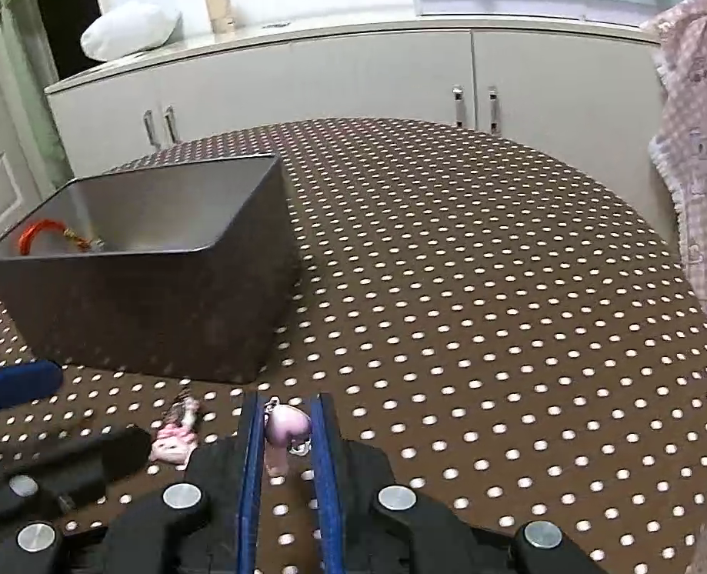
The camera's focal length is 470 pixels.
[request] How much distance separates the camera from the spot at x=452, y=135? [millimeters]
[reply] approximately 410 millimeters
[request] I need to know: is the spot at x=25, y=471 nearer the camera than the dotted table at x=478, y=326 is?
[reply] yes
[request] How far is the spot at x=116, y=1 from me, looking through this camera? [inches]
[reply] approximately 51.8 inches
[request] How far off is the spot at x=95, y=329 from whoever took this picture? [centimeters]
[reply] approximately 19.0 centimeters
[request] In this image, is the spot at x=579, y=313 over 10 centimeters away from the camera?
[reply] yes
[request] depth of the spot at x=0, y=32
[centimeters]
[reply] approximately 154.9 centimeters
